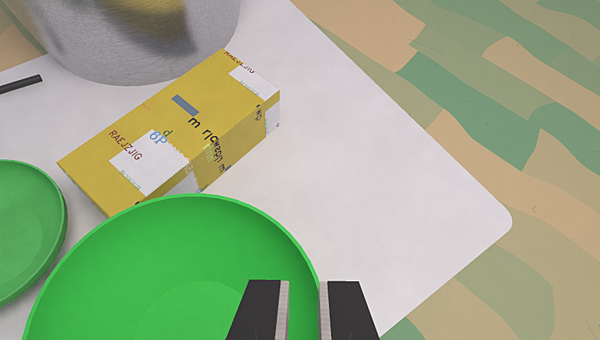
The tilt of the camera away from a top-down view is 31 deg.
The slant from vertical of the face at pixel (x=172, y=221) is 23 deg.
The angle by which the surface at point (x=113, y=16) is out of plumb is 5 deg.
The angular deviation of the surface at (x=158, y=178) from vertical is 90 deg.
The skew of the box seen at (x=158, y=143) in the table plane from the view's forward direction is 37 deg.
